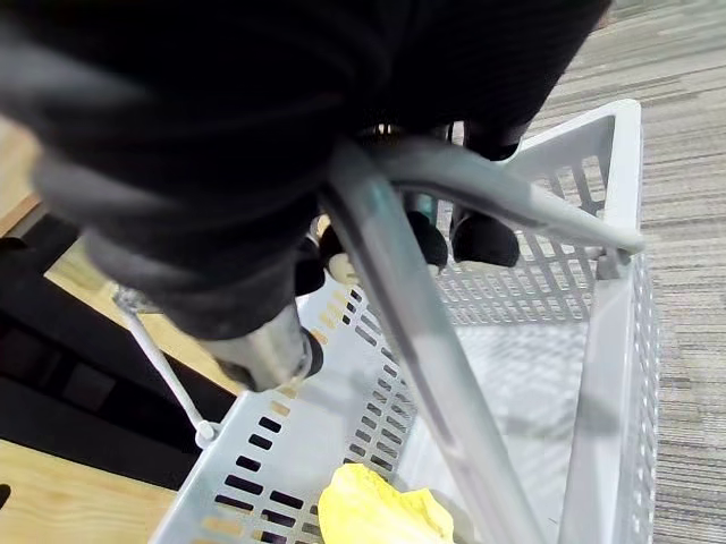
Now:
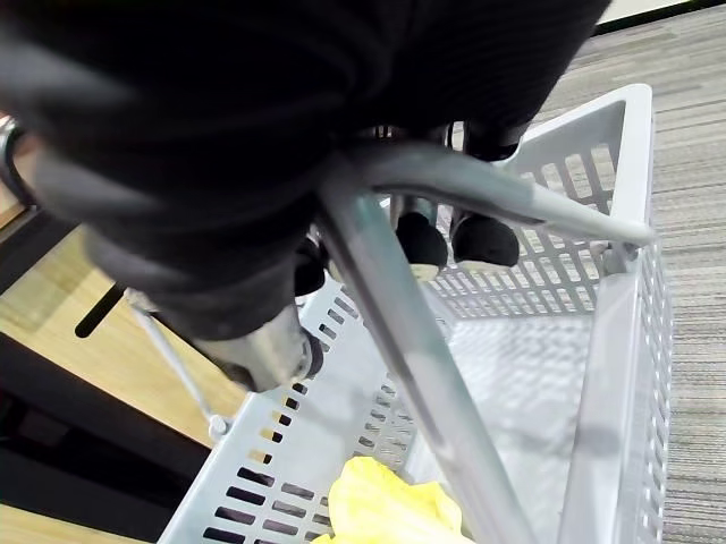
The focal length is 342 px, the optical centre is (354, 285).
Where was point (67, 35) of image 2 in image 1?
on the gripper
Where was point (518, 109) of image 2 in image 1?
on the gripper
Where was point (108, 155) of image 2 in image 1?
on the gripper
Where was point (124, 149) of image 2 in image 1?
on the gripper
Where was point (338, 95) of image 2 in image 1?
on the gripper
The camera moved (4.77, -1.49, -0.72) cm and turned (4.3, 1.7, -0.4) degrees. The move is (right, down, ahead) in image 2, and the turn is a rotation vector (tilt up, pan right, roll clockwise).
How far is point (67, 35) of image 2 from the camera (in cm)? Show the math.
Same point in image 1: it moves with the camera, so can't triangulate
Depth by eye ≈ 3.6 cm
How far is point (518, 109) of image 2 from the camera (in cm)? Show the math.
Same point in image 1: it moves with the camera, so can't triangulate
Depth by eye ≈ 7.5 cm
